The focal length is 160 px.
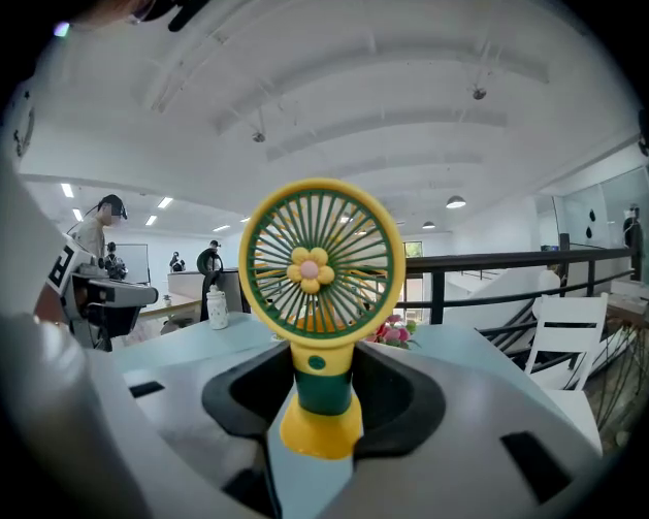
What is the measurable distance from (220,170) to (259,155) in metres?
0.912

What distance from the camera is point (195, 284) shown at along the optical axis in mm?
1245

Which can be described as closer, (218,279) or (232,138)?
(218,279)

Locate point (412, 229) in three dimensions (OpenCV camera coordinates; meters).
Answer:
(3.532, -1.218, 5.735)

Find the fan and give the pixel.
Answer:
(317, 268)

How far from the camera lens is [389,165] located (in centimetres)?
366.4

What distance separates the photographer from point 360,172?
394.5cm

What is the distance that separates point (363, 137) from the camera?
2821 millimetres

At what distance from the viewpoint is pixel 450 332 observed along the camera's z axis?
435 millimetres

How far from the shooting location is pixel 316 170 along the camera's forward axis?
12.879 ft

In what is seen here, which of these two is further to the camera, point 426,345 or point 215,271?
point 215,271

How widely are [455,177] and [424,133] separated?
224.3cm

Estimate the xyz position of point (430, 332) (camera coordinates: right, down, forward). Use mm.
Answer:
(383, 263, 464)

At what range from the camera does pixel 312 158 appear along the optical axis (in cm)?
340.9

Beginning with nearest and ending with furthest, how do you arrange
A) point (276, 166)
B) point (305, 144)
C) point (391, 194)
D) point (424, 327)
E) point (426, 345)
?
1. point (426, 345)
2. point (424, 327)
3. point (305, 144)
4. point (276, 166)
5. point (391, 194)

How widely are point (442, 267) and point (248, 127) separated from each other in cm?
341.1

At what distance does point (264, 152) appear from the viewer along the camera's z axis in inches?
114.90

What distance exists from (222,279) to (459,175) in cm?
612.0
